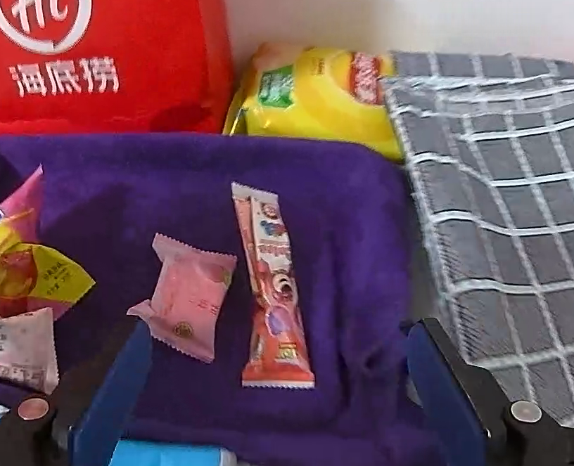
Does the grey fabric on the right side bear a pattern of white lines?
Yes, the grey fabric bears a grid of white lines.
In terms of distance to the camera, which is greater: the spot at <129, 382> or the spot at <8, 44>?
The spot at <8, 44>, I'd say.
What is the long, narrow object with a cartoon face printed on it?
It is a slender, stick-shaped snack packet.
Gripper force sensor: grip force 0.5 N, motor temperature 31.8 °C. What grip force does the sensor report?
The sensor reports a grip force of 0.5 N.
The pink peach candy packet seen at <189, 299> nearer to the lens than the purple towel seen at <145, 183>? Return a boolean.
True
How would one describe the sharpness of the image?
Slightly soft and blurry.
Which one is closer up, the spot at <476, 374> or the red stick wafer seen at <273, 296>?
The spot at <476, 374> sits closer.
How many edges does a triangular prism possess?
A triangular prism possesses nine edges.
